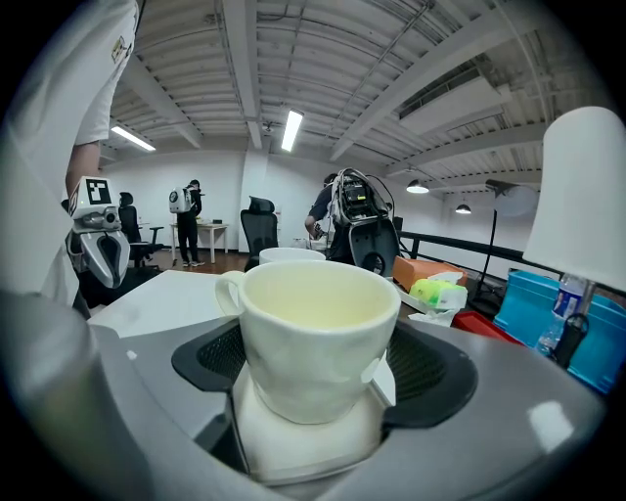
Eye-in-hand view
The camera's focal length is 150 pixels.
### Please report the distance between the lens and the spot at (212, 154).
2.93 meters.

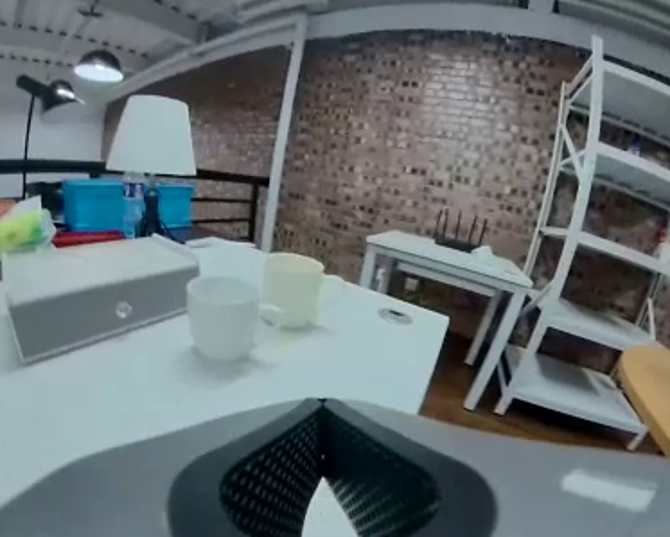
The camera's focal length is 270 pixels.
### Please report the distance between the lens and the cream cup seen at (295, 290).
0.36 meters.

